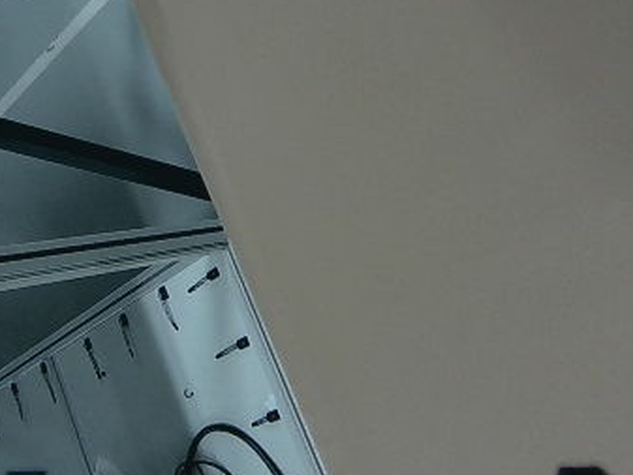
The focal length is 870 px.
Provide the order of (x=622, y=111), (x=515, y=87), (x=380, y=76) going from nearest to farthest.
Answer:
(x=622, y=111) < (x=515, y=87) < (x=380, y=76)

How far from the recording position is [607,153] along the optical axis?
431 mm

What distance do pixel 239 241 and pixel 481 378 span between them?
0.597ft

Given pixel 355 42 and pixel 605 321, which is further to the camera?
pixel 355 42

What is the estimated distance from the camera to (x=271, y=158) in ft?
1.822

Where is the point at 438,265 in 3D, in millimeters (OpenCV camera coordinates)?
(66, 15, 488)

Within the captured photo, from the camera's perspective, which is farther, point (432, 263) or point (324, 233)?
point (324, 233)

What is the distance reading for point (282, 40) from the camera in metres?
0.547

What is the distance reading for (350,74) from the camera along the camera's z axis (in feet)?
1.698

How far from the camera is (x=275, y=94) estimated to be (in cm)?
55.3

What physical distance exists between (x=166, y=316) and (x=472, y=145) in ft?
4.260

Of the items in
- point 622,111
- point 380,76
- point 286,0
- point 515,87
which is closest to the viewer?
point 622,111

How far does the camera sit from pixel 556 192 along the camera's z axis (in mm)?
447

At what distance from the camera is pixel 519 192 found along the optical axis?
458 mm

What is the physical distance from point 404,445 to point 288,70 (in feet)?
0.769

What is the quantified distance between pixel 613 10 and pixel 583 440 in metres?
0.208

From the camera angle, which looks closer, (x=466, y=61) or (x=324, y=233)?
(x=466, y=61)

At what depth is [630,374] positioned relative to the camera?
0.431 metres

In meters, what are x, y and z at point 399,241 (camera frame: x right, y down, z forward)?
(0.046, 0.002, 0.502)

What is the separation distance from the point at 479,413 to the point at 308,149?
0.182 metres

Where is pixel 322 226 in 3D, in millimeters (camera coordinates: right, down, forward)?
(3, -7, 534)

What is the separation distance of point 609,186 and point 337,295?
0.170m

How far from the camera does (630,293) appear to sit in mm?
429
